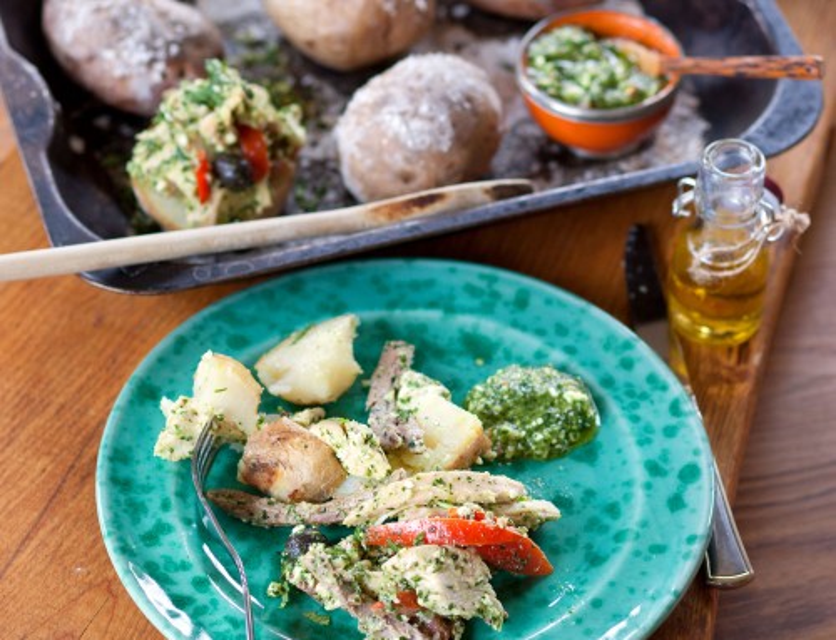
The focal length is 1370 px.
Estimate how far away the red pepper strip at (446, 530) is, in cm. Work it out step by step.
Edge pixels: (364, 534), (526, 535)
Physical size across the line of sight ≈ 6.5 cm
Size in the image = √((526 - 364)² + (535 - 534)²) = 162 px
Depth = focal length × physical size / size in the image = 1370 × 6.5 / 162 = 55.0 cm
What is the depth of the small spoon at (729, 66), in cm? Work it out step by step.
Edge pixels: (618, 50), (823, 68)
Physical size across the line of sight ≈ 11.4 cm
Size in the image = √((823 - 618)² + (68 - 50)²) = 206 px
Depth = focal length × physical size / size in the image = 1370 × 11.4 / 206 = 75.8 cm
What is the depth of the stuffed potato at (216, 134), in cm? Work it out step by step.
Edge pixels: (134, 144), (304, 144)
Physical size across the line of sight ≈ 9.0 cm
Size in the image = 304 - 134 = 170 px
Depth = focal length × physical size / size in the image = 1370 × 9.0 / 170 = 72.5 cm
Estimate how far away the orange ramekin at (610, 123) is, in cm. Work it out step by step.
Edge pixels: (516, 79), (681, 79)
Physical size across the line of sight ≈ 9.4 cm
Size in the image = 681 - 516 = 165 px
Depth = focal length × physical size / size in the image = 1370 × 9.4 / 165 = 78.0 cm
